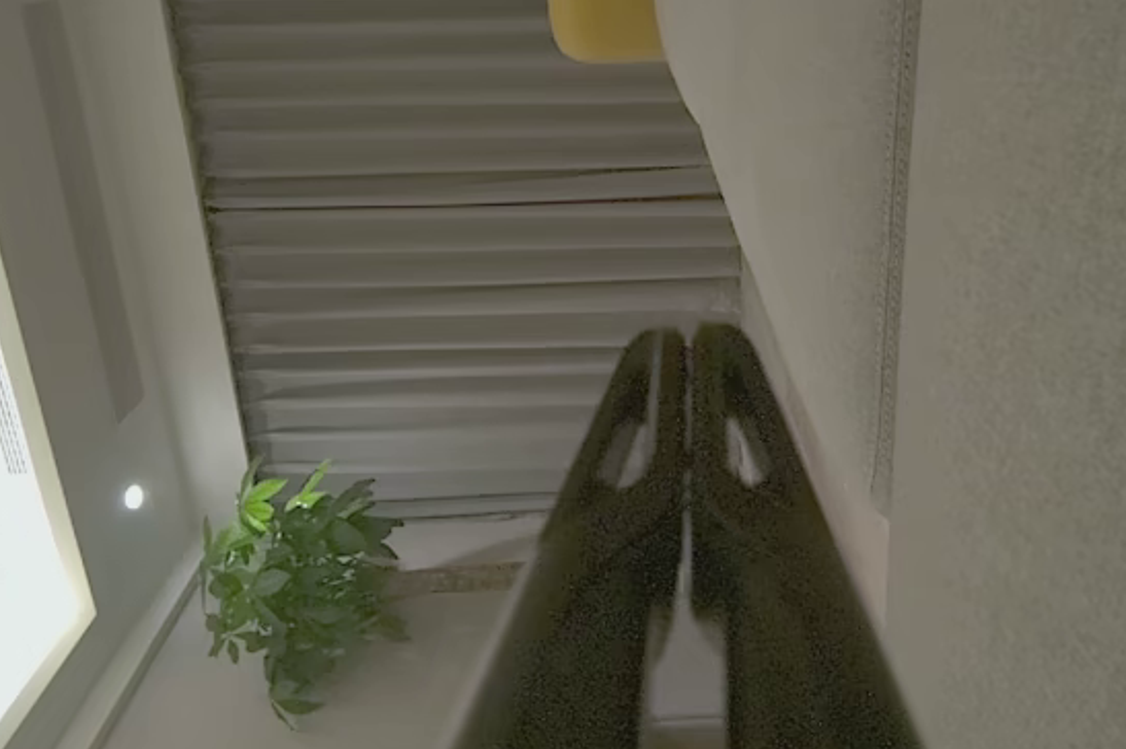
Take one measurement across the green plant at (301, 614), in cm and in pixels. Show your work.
True size ~ 76.9 cm
Edge pixels: (299, 479), (303, 714)
Size in pixels = sqrt((303 - 299)**2 + (714 - 479)**2) = 235 px
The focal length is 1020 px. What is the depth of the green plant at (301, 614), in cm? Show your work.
Distance from the camera = focal length * true size / size in pixels = 1020 * 76.9 / 235 = 333.8 cm
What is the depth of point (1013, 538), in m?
0.276
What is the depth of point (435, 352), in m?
4.038
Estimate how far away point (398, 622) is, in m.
3.731
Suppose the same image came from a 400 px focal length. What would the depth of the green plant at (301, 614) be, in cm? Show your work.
Distance from the camera = focal length * true size / size in pixels = 400 * 76.9 / 235 = 130.9 cm
